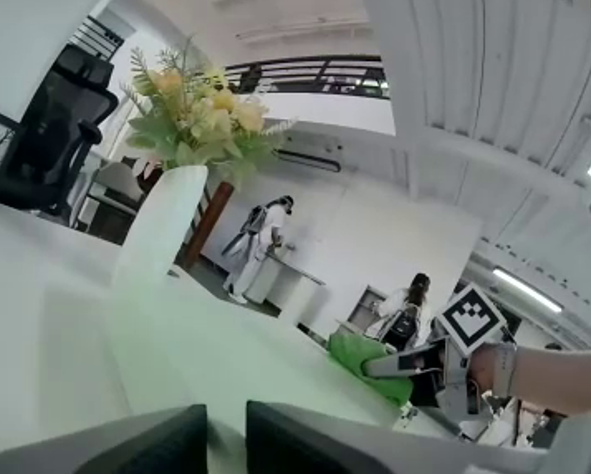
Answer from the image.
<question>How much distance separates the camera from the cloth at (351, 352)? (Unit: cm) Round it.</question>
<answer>36cm.</answer>
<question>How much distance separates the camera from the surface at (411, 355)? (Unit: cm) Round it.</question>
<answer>30cm.</answer>
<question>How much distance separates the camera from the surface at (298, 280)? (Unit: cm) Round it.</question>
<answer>352cm.</answer>
